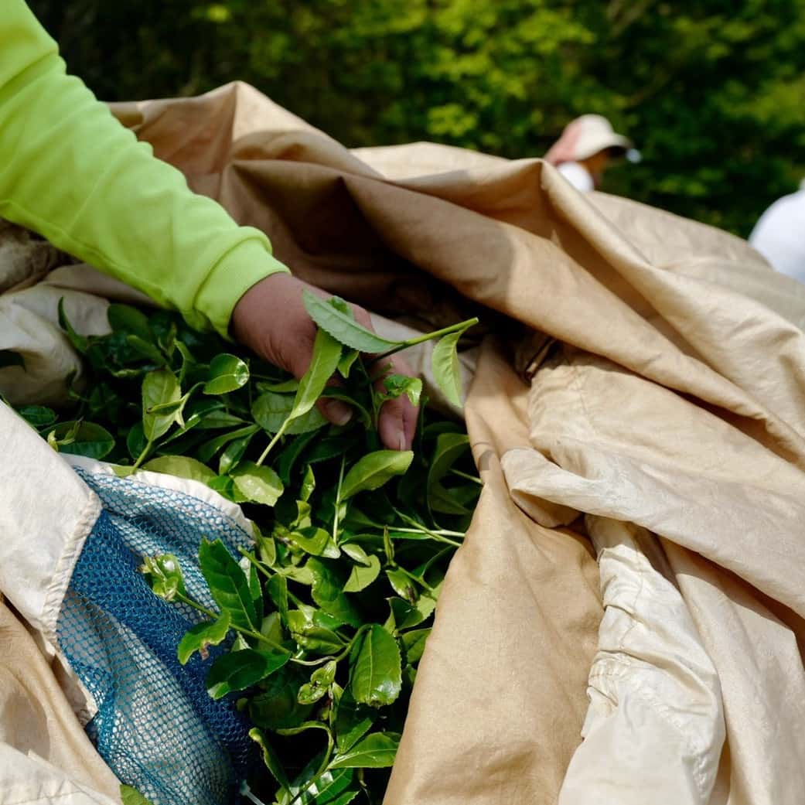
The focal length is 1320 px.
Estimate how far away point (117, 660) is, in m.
1.02
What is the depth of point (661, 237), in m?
1.44
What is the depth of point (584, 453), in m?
1.12
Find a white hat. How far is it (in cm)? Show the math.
Pixel: (586, 140)
Edges: (545, 155), (627, 137)
Size in pixels = √((627 - 545)² + (155 - 137)²) = 84 px
Real size ≈ 22.9 cm
Distance = focal length · real size / size in pixels = 1320 · 22.9 / 84 = 359.9 cm
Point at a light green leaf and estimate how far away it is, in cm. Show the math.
Pixel: (344, 326)
Edges: (301, 295), (385, 351)
Size in pixels = √((385 - 301)² + (351 - 295)²) = 101 px
Real size ≈ 8.4 cm
Distance = focal length · real size / size in pixels = 1320 · 8.4 / 101 = 109.8 cm
